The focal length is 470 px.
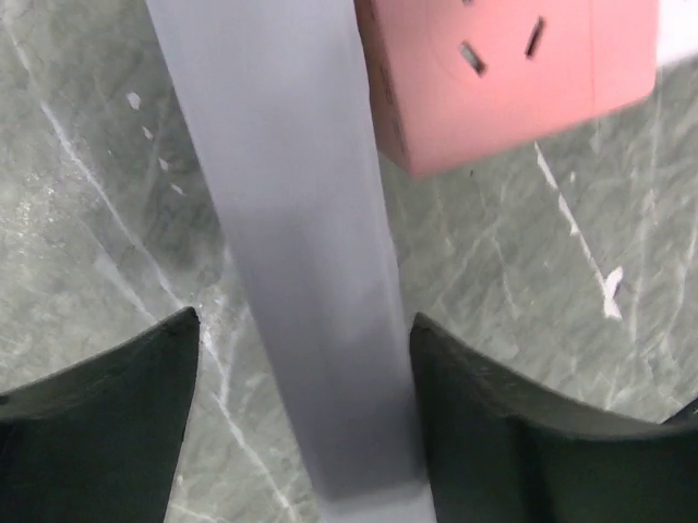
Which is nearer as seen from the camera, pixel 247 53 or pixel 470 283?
pixel 247 53

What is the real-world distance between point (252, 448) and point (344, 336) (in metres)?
0.130

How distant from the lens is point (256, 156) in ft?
0.258

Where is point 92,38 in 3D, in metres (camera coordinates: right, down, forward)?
(-0.072, -0.062, 0.127)

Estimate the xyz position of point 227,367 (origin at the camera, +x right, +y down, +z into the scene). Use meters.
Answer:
(-0.048, 0.042, 0.184)

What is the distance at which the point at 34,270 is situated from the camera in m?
0.147

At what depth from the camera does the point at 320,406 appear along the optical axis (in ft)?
0.356

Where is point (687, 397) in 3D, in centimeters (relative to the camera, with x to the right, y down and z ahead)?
(20.5, 8.2, 29.4)

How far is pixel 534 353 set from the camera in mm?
235

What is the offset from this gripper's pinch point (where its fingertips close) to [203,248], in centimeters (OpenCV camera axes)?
(-3.7, -2.3, 1.3)

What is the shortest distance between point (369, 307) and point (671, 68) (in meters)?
0.175

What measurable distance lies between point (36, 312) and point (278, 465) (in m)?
0.123

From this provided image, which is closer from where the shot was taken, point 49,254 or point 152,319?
point 49,254

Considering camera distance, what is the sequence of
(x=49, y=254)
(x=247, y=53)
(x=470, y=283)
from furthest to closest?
(x=470, y=283) > (x=49, y=254) > (x=247, y=53)

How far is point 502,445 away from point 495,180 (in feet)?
0.443

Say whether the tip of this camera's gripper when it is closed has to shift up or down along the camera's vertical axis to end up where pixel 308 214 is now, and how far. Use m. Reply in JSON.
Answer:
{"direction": "up", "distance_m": 0.027}

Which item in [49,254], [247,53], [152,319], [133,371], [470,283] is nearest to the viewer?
[247,53]

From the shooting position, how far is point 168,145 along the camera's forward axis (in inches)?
5.68

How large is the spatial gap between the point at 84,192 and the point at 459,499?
5.28 inches

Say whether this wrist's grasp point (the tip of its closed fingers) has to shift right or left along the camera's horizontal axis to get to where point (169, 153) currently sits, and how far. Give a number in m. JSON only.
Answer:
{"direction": "left", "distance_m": 0.042}

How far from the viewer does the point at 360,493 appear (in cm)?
12.0

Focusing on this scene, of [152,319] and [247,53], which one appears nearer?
[247,53]

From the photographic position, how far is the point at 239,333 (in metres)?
0.180

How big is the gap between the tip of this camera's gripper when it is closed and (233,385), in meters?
0.061

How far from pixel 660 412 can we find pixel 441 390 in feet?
0.844

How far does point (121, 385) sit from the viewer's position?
0.088m

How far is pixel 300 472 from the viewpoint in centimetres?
22.1
